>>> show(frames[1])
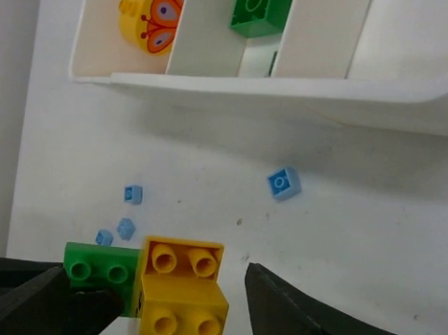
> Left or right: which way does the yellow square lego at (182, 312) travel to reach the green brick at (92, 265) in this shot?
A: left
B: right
A
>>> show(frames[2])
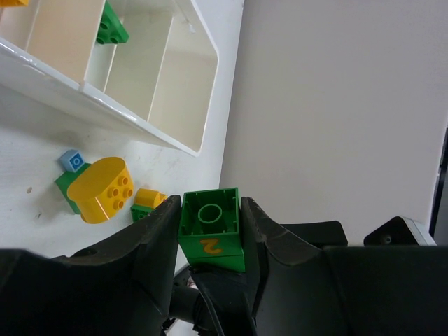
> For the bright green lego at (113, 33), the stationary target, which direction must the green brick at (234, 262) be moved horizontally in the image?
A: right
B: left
B
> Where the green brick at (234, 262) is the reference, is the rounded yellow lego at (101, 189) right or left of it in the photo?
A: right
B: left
B
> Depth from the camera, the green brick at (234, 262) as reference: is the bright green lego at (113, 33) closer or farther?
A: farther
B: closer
A
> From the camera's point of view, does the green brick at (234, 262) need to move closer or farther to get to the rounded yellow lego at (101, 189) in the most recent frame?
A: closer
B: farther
B
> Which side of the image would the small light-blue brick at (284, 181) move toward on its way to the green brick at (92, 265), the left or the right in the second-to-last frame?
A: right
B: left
B
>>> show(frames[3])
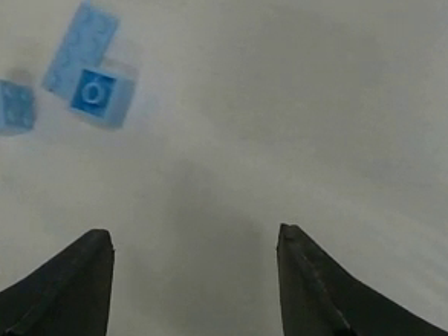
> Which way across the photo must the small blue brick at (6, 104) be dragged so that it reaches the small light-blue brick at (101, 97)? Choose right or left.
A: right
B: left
A
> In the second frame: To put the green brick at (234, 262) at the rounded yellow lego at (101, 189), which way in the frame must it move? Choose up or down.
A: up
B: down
A
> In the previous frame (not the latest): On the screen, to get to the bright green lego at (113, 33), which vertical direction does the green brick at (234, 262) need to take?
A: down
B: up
B
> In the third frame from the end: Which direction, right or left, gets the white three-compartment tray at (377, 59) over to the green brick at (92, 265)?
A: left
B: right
A
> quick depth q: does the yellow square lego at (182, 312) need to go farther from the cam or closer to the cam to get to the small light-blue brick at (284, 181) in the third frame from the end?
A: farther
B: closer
A
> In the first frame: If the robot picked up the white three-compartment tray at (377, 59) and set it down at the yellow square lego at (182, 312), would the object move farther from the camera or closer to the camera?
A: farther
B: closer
B
